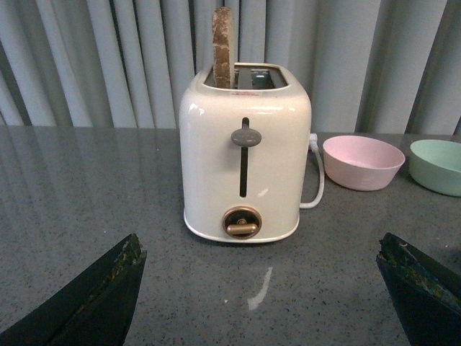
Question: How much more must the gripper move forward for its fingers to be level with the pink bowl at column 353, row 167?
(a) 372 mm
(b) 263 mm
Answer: b

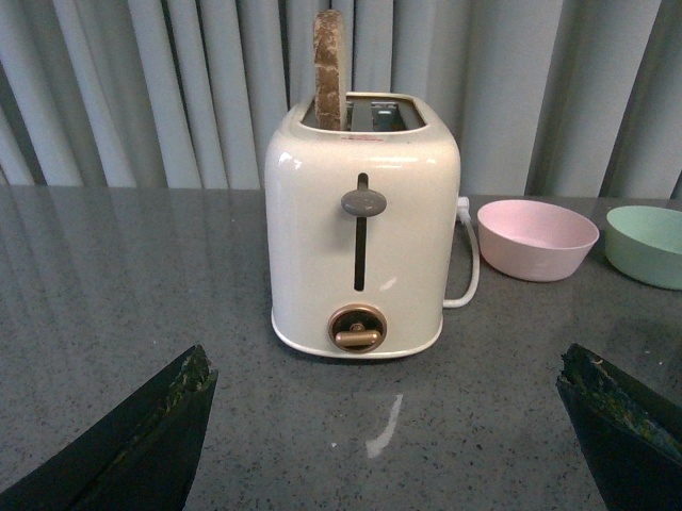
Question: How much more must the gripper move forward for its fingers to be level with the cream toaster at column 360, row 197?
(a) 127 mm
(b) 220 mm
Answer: a

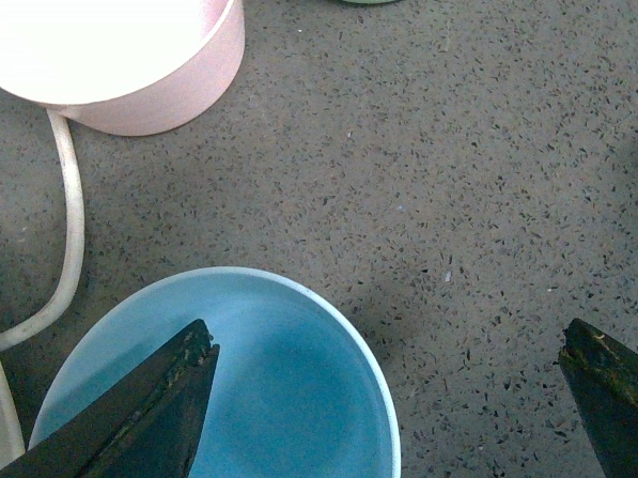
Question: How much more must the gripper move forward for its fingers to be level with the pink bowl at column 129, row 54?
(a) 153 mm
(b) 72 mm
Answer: a

